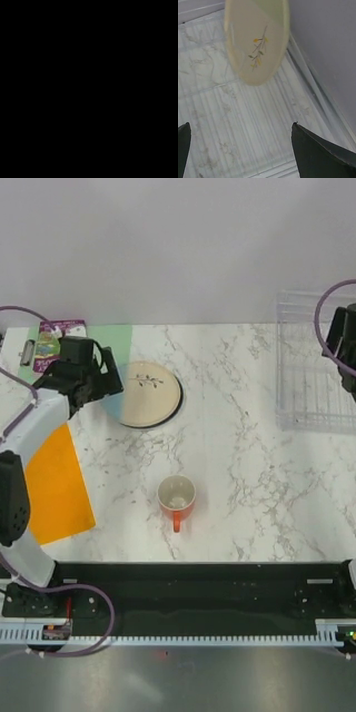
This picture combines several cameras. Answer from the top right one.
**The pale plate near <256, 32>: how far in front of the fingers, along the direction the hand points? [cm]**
~22.2 centimeters

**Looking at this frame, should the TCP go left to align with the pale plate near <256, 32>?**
no

